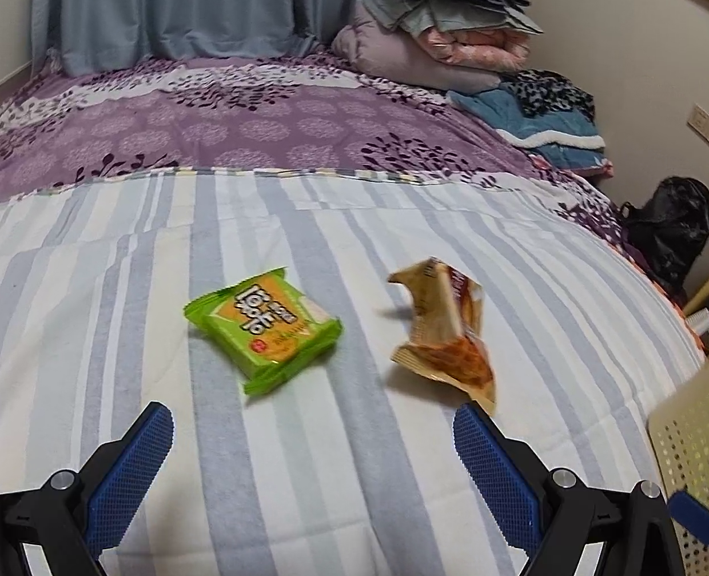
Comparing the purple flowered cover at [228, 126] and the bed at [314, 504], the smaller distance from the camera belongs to the bed.
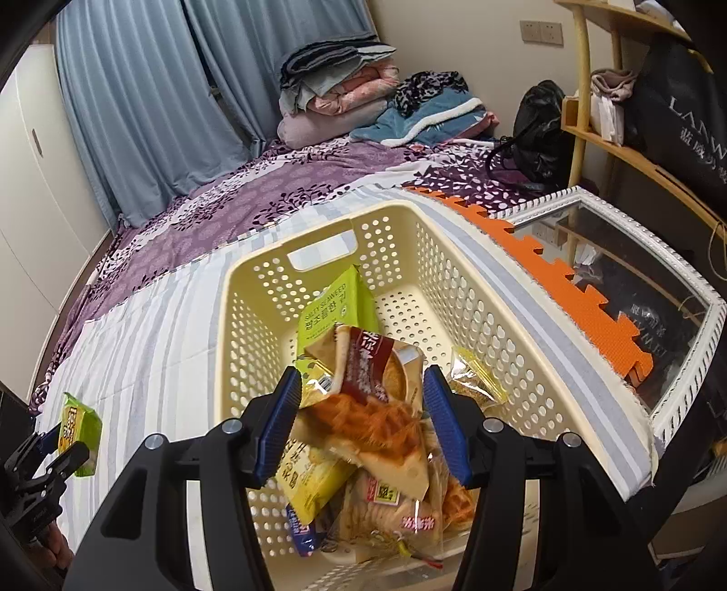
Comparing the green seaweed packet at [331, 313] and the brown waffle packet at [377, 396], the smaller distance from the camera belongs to the brown waffle packet.
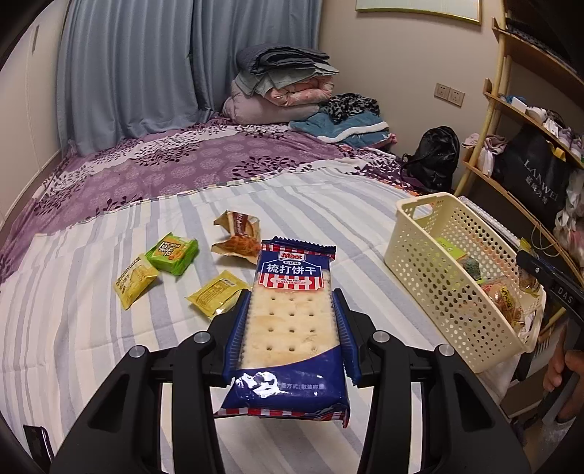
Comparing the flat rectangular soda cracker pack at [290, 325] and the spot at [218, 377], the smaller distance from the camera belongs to the spot at [218, 377].
